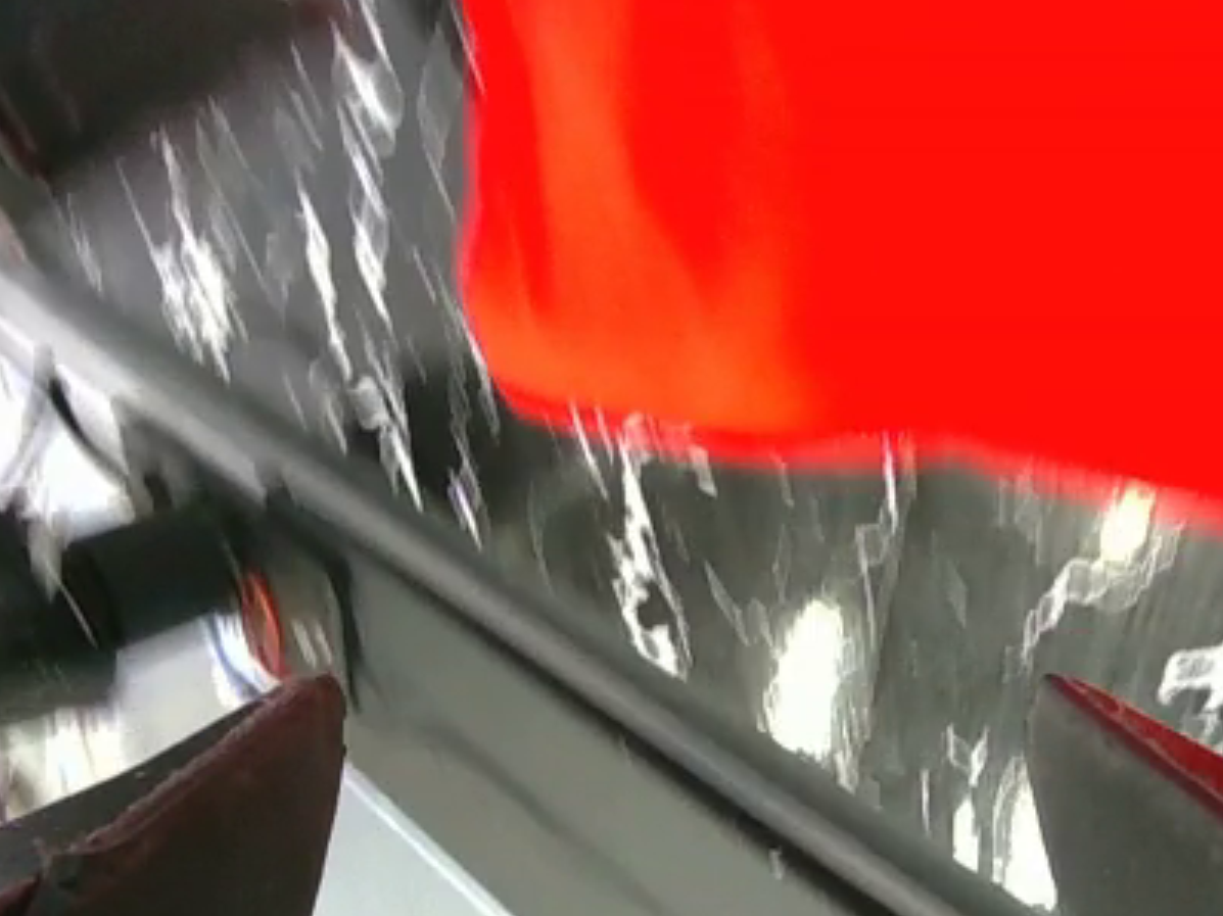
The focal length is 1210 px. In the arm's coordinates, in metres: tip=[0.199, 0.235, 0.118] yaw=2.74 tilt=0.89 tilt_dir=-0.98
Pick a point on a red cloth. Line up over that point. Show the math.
Red cloth: at (1196, 145)
Spot straight below the gripper: (1117, 480)
Error right in the image ≈ 0.010 m
Error up in the image ≈ 0.059 m
Image right, in the arm's axes = (cos(yaw), sin(yaw)) = (cos(2.74), sin(2.74)) = (-0.920, 0.391)
Image up, in the arm's axes = (-sin(yaw), cos(yaw)) = (-0.391, -0.920)
Move = error right · image right + error up · image up = 0.010 · (-0.920, 0.391) + 0.059 · (-0.391, -0.920) = (-0.032, -0.050) m
New position = tip + move = (0.199, 0.235) + (-0.032, -0.050) = (0.167, 0.185) m
Length of the move = √((-0.032)² + (-0.050)²) = 0.059 m
Lined up to begin with (within 0.02 m)? 0.059 ≥ 0.02, so no
